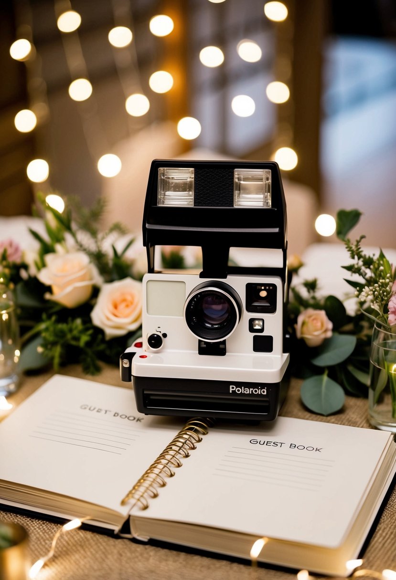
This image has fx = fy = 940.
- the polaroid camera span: 185 mm
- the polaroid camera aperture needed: 104 mm
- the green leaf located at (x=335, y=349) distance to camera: 747 mm
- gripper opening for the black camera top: 101 mm
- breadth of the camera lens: 41 mm
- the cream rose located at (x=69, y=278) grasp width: 47 mm
